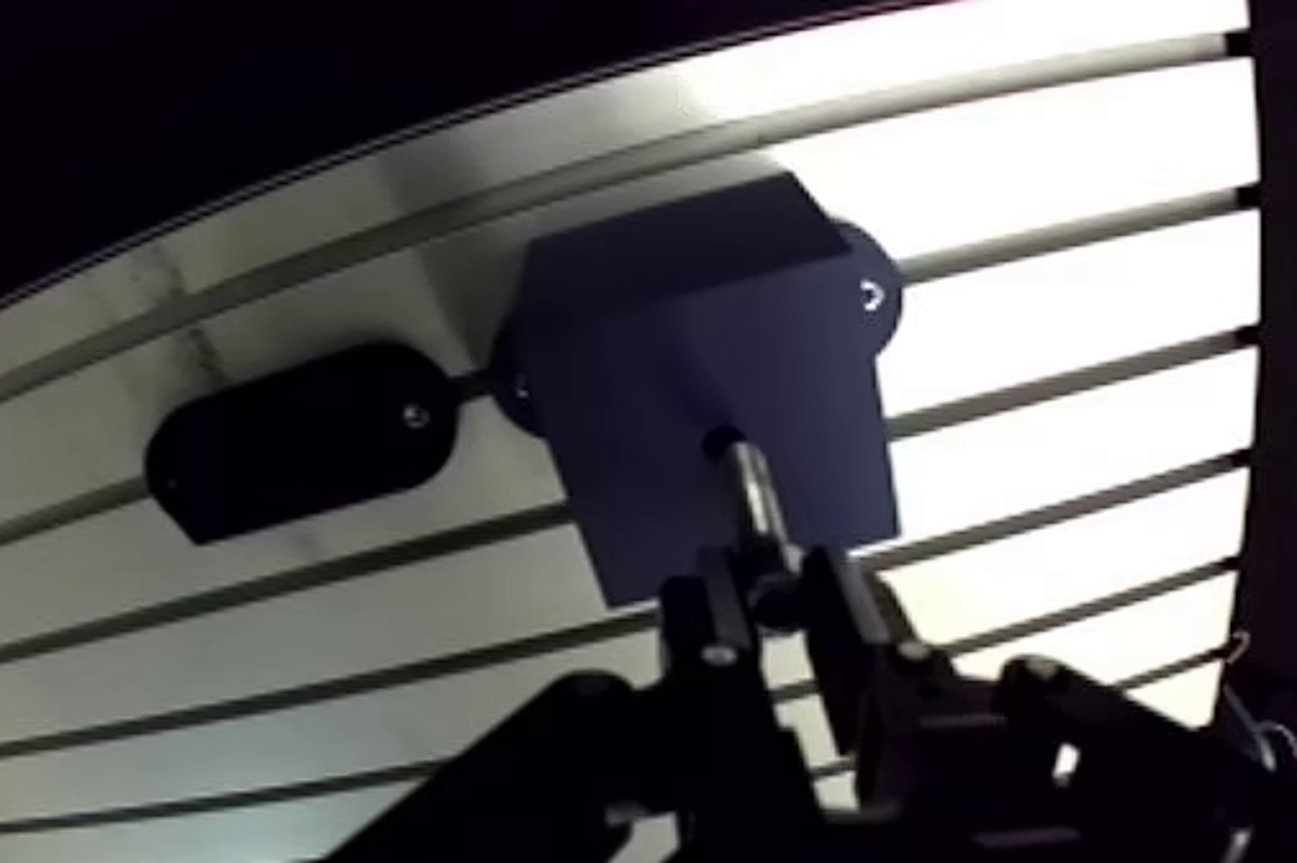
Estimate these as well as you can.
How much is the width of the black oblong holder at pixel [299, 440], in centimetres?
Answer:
4.4
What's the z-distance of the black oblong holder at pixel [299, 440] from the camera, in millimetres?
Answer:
282
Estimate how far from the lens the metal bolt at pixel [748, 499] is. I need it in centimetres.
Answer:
19.1
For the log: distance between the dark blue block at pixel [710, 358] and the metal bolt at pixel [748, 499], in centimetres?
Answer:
3.4
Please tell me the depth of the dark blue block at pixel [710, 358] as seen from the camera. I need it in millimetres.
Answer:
207
